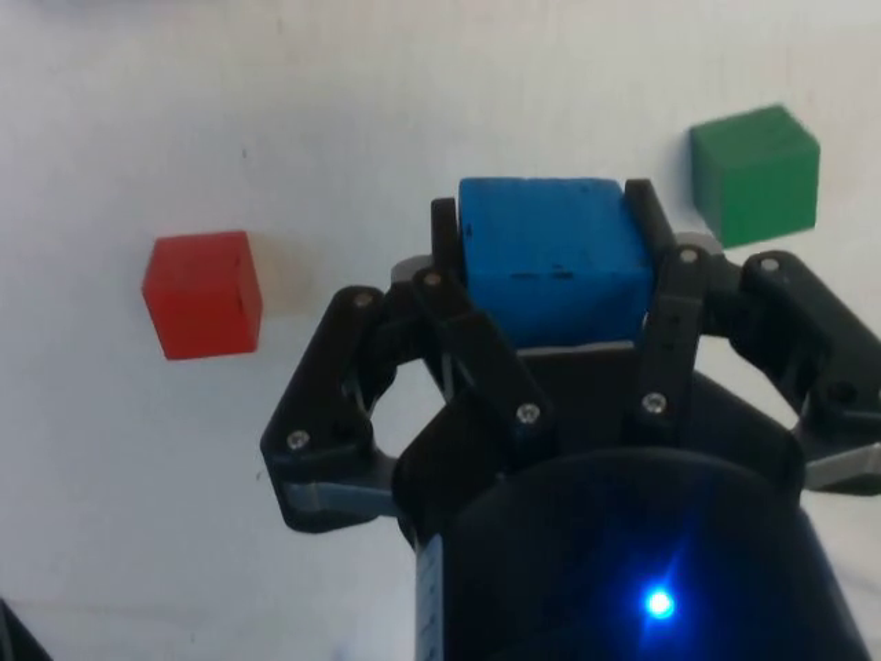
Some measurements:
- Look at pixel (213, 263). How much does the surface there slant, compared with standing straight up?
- 3 degrees
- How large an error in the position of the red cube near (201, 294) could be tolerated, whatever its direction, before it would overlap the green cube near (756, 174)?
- 24.5 cm
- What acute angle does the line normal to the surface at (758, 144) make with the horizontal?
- 6 degrees
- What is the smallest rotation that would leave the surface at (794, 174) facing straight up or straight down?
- 3 degrees
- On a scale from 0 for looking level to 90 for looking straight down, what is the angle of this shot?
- 52 degrees
